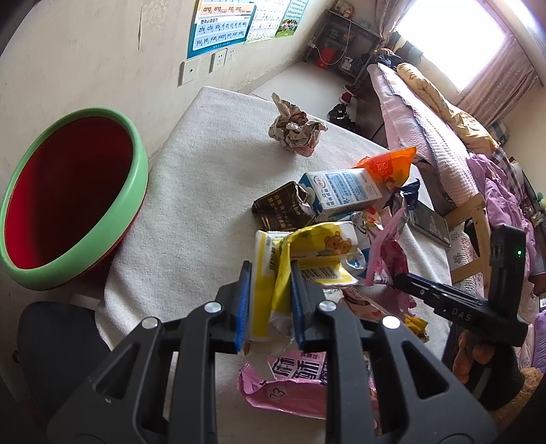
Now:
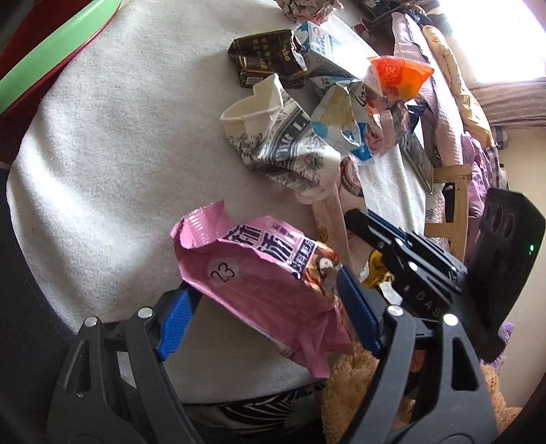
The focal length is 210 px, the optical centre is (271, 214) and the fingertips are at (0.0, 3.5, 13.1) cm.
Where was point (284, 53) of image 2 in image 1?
[295, 208]
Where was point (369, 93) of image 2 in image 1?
[369, 204]
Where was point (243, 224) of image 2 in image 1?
[281, 356]
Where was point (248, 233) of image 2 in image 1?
[286, 362]
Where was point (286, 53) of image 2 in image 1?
[296, 208]
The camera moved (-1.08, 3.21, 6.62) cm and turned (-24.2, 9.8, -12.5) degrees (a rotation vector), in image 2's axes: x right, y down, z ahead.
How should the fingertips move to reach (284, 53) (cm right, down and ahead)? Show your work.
Same point in image 1: (295, 208)
Lens distortion: too large to triangulate
Depth by eye ≈ 12.5 cm
Right of the camera ≈ 1.0 cm
Down from the camera ≈ -12.2 cm
Offset = (right, down, depth) - fingertips = (1.0, -12.2, 12.5) - (0.0, 3.5, 13.1) = (1.0, -15.7, -0.6) cm
Between the fingers? no
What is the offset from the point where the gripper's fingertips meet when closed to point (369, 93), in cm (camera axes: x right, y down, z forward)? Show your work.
Same point in image 1: (369, 204)
Lens distortion: too large to triangulate
Depth by eye ≈ 18.7 cm
Right of the camera ≈ 10.8 cm
Down from the camera ≈ -13.5 cm
Offset = (right, down, depth) - fingertips = (10.8, -13.5, 18.7) - (0.0, 3.5, 13.1) = (10.8, -17.0, 5.6) cm
Between the fingers? no
